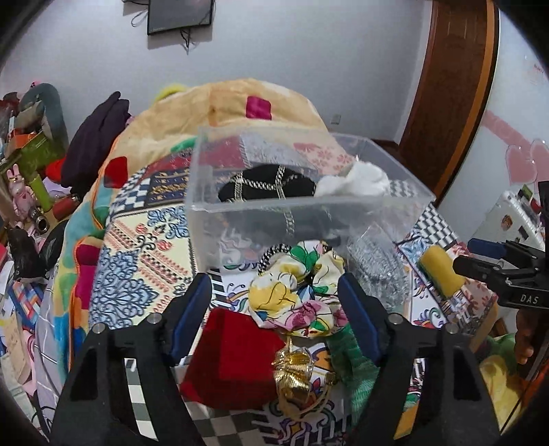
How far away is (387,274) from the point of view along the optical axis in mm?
150

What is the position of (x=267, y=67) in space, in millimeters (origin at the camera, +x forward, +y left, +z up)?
(1155, 51, 1052)

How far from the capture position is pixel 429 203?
0.196m

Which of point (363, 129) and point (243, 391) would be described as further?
point (363, 129)

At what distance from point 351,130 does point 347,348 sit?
198.4 centimetres

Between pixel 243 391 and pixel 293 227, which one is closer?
pixel 243 391

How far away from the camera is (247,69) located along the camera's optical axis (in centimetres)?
113.8

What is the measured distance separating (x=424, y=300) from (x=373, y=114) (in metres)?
2.011

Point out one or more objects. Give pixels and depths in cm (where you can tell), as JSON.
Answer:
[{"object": "red cloth", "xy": [233, 360], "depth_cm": 11.2}, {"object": "clear plastic bin", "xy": [275, 206]}, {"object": "green fabric", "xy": [353, 364], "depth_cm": 10.9}, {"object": "floral scrunchie", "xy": [295, 298], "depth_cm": 13.8}, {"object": "pale grid", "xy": [268, 185], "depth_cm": 23.9}]

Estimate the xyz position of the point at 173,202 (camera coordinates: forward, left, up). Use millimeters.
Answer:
(237, 125, 23)

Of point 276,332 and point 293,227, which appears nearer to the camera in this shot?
point 276,332

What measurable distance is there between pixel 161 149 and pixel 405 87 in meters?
2.213

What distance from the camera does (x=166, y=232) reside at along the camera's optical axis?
0.670ft

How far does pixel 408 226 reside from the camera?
0.219 meters

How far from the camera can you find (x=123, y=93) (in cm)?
92.6

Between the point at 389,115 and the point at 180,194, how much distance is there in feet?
7.196

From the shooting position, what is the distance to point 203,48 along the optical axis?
0.935m

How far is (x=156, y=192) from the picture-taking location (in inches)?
9.91
